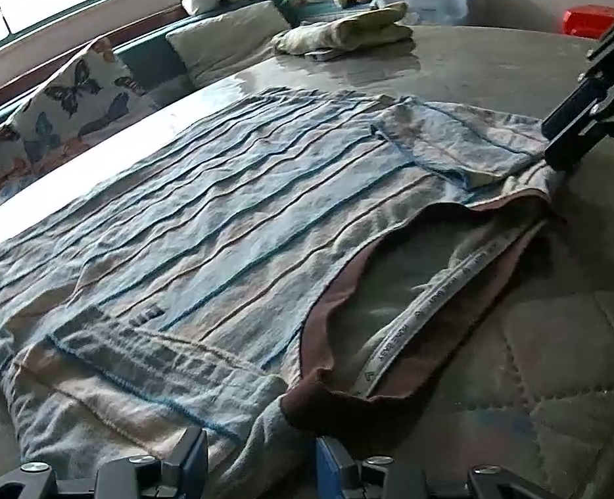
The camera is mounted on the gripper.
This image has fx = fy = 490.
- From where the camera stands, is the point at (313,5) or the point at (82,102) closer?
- the point at (82,102)
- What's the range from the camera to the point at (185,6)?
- 225.2 centimetres
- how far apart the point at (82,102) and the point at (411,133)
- 179.6 centimetres
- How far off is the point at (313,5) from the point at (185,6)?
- 64.8 centimetres
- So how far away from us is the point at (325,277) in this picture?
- 24.0 centimetres
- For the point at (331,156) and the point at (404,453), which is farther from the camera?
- the point at (331,156)
